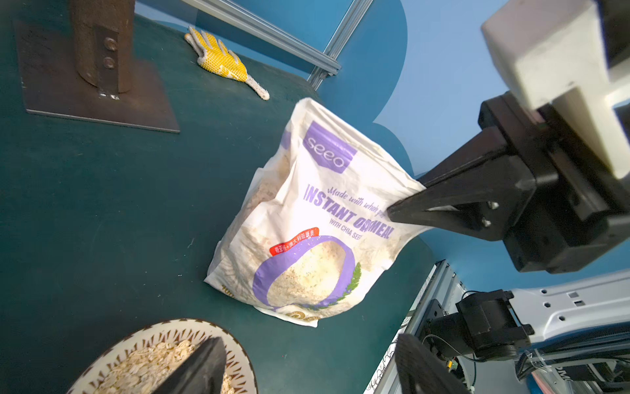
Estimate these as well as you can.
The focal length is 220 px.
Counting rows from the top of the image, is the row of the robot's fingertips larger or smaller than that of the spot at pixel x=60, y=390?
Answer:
Smaller
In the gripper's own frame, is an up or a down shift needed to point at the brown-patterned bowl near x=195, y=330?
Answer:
Down
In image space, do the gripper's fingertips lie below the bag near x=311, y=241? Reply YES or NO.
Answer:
YES
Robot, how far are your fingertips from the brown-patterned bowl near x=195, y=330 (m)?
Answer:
About 0.118 metres
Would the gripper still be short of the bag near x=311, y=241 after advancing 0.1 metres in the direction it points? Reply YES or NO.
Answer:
NO
